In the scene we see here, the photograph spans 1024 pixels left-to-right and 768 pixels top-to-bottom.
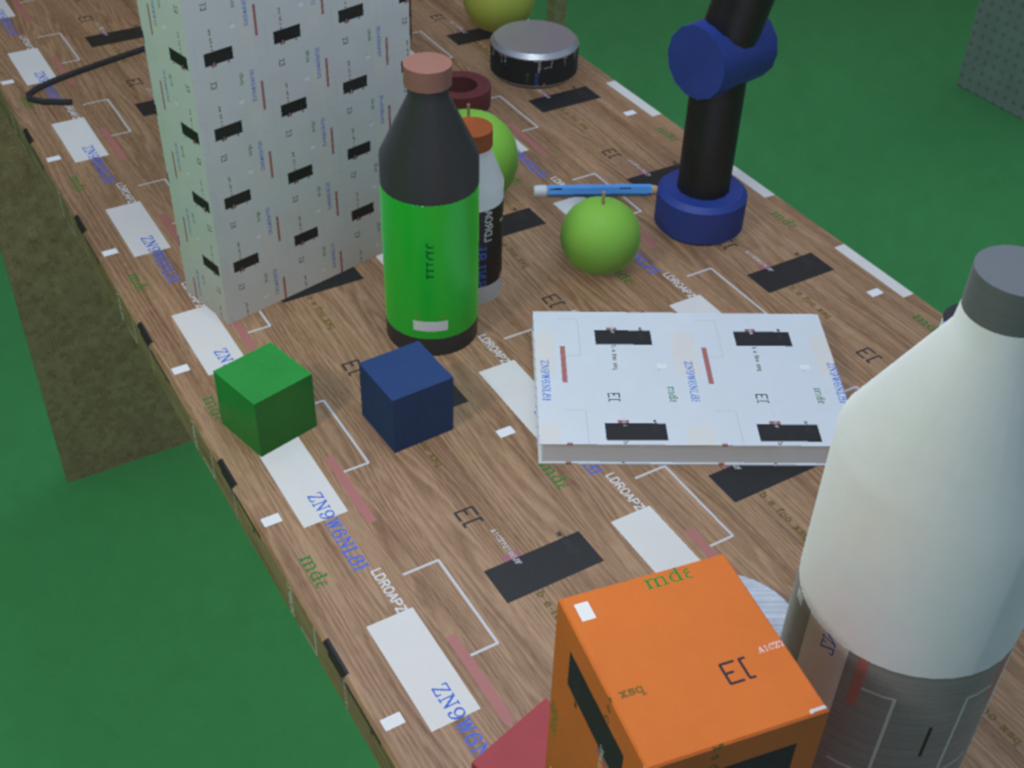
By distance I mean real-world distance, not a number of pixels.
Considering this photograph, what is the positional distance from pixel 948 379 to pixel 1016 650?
324mm

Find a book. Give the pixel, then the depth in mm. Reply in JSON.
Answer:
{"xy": [683, 389], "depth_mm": 806}

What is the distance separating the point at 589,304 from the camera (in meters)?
0.91

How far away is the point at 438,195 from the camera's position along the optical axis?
0.77 meters

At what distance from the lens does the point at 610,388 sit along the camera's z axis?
0.81m

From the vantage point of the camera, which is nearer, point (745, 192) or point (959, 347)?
point (959, 347)

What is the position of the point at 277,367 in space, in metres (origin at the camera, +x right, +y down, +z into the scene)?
(-0.147, -0.010, 0.771)

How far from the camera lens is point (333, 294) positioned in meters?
0.91

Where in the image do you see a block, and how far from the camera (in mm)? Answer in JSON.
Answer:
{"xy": [407, 396], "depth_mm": 755}

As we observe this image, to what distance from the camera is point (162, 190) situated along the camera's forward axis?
101.1cm

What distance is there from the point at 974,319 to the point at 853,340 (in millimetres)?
487

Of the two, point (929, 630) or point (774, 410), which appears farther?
point (774, 410)

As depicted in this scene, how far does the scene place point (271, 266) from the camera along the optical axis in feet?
2.87

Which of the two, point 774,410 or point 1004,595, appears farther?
point 774,410

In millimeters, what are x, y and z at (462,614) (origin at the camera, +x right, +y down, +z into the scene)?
(-27, 127, 680)

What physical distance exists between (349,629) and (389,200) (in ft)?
0.91

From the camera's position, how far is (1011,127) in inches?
107.74

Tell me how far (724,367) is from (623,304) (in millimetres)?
112

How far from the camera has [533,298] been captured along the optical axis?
909mm
